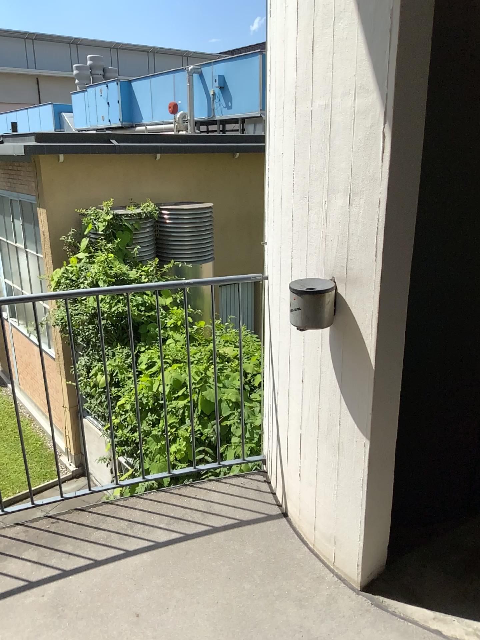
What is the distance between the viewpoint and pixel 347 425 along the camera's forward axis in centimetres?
186

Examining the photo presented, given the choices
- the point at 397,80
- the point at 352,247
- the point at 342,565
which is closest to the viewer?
the point at 397,80

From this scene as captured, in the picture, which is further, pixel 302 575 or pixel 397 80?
pixel 302 575

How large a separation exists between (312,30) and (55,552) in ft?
7.21

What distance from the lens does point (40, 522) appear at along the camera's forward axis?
7.63ft

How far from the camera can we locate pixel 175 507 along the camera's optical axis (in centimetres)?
244

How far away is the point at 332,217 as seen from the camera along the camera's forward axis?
178cm

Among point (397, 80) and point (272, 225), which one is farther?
point (272, 225)

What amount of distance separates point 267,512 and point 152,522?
1.68 feet

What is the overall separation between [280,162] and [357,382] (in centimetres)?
90

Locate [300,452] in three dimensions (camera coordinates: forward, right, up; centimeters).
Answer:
(219, 25, -57)

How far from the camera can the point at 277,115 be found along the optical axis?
207cm

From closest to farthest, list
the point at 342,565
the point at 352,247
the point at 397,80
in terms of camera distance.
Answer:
the point at 397,80, the point at 352,247, the point at 342,565

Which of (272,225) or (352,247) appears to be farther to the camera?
(272,225)

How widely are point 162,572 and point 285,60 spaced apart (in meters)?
2.00

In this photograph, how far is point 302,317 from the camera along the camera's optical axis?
1784 millimetres

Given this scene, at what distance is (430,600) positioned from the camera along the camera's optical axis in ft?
6.39

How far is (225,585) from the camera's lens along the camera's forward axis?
6.62 feet

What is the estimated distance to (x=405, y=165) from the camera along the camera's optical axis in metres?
1.59

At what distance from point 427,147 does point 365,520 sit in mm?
2772

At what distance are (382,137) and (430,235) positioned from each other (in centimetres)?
252

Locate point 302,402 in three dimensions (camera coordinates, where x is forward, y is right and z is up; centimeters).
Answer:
(213, 25, -36)

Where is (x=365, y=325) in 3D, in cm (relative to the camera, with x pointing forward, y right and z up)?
(173, 41, -4)
